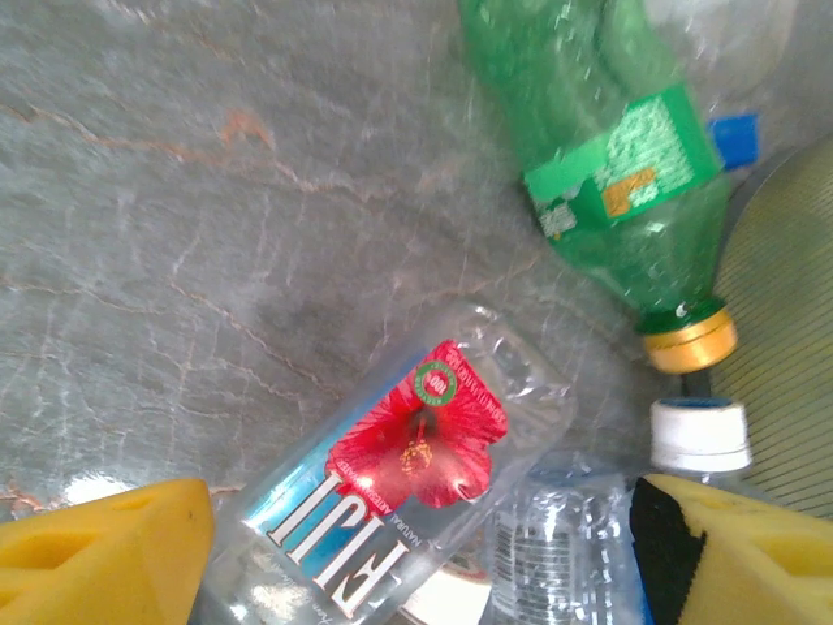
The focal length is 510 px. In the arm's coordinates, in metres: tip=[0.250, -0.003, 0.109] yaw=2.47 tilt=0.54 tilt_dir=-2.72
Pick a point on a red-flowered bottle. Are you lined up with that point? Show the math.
Red-flowered bottle: pixel (391, 495)
Where the gripper would land: (369, 440)
Gap right in the picture ≈ 0.005 m
Gap up in the picture ≈ -0.016 m
Picture right, in the arm's axes = (cos(yaw), sin(yaw)) = (cos(2.47), sin(2.47)) = (-0.783, 0.622)
Picture up, in the arm's axes = (-sin(yaw), cos(yaw)) = (-0.622, -0.783)
Move = gap right × picture right + gap up × picture up = 0.005 × (-0.783, 0.622) + (-0.016) × (-0.622, -0.783) = (0.006, 0.016) m
Target = tip + move = (0.250, -0.003) + (0.006, 0.016) = (0.256, 0.013) m
Distance to move = √(0.006² + 0.016²) = 0.017 m
Lined up (within 0.02 m)? 0.017 < 0.02, so yes
